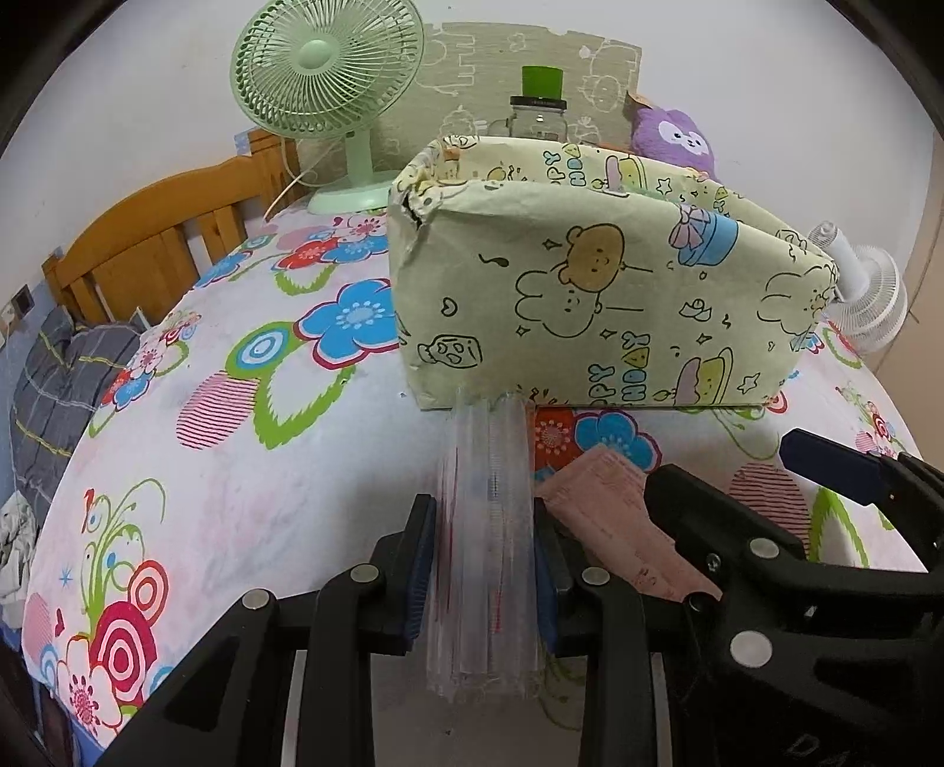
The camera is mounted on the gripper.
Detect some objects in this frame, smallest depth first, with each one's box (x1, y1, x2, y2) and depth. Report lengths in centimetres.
yellow cartoon storage box: [388, 136, 837, 408], 10.2 cm
pink packet: [536, 445, 720, 601], 12.1 cm
glass jar: [489, 97, 568, 143], 32.7 cm
purple plush toy: [631, 100, 717, 181], 35.2 cm

